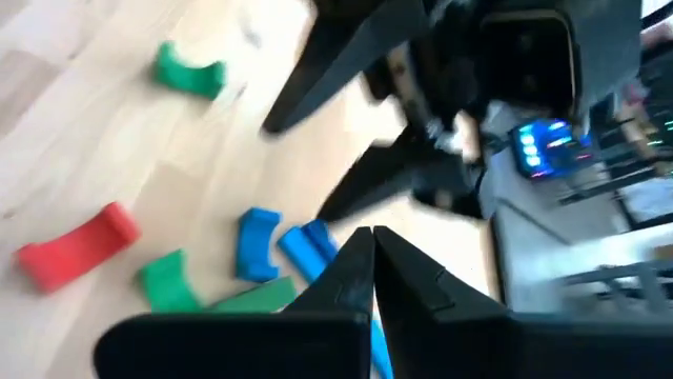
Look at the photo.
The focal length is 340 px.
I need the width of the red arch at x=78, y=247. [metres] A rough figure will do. 0.03 metres
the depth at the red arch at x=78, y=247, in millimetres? 230 millimetres
